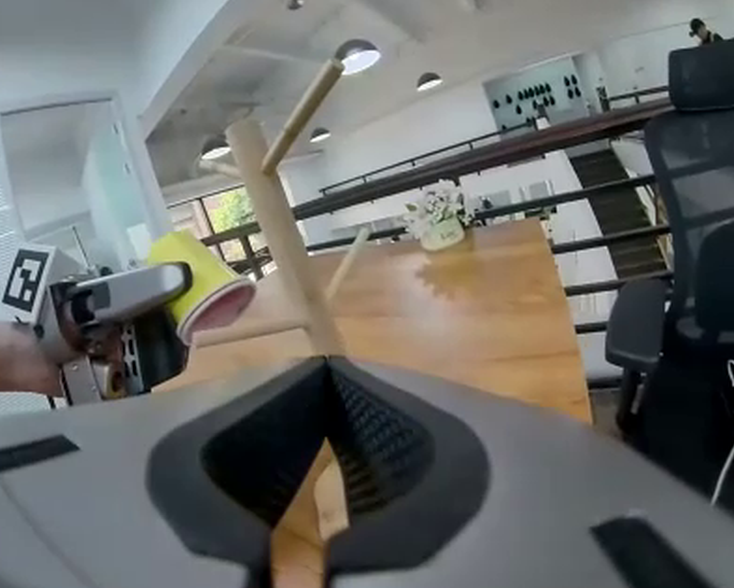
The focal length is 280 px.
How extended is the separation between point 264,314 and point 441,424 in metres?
0.77

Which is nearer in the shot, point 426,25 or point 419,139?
point 426,25

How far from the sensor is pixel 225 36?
1079 millimetres

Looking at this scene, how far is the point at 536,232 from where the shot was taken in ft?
2.23

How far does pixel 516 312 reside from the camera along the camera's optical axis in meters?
0.45

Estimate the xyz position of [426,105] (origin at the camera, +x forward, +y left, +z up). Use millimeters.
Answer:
(5874, -1611, 4557)

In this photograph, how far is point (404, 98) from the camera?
583.1 centimetres

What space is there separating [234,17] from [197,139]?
4.41m

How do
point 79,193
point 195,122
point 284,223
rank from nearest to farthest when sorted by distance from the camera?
point 284,223
point 79,193
point 195,122

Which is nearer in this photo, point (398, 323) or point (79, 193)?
point (398, 323)

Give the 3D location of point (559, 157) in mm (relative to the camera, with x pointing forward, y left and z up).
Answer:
(3591, -3046, 1908)

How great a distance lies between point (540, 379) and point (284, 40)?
536.6cm

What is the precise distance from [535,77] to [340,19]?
5.40 metres

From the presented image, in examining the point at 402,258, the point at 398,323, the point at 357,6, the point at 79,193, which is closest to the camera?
the point at 398,323

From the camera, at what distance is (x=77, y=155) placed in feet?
4.33

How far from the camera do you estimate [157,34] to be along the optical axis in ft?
3.64

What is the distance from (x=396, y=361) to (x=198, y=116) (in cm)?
604.2

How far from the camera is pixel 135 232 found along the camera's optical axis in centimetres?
185.4

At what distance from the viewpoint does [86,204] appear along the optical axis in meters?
1.52

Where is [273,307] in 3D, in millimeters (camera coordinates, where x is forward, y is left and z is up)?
(809, 272, -45)

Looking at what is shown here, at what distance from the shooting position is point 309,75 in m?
4.78

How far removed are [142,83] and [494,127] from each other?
6.85 meters

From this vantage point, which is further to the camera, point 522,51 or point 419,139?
point 419,139
